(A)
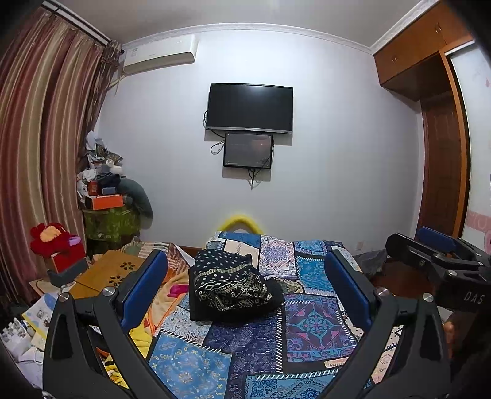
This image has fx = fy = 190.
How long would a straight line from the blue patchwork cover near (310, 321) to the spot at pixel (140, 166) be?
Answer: 1.82 meters.
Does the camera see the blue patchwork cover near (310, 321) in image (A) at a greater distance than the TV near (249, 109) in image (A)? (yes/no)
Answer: No.
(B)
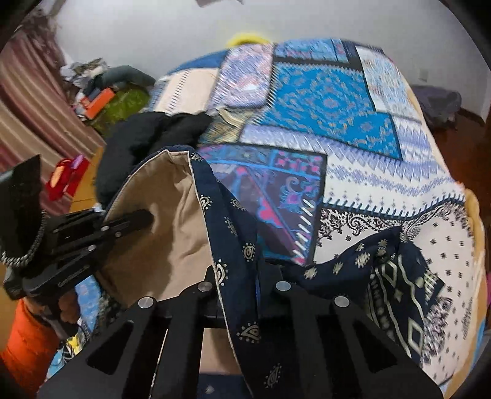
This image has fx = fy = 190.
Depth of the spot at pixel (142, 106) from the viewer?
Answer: 1.38 meters.
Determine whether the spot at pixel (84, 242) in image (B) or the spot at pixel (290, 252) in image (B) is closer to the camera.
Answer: The spot at pixel (84, 242) in image (B).
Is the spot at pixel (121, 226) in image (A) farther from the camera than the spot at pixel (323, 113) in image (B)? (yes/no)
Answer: Yes.
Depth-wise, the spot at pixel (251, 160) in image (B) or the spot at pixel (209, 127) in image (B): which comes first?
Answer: The spot at pixel (251, 160) in image (B).
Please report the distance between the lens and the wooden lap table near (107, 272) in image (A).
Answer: 0.63 meters.
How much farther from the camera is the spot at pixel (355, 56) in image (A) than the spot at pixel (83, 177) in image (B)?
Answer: 0.66 meters.
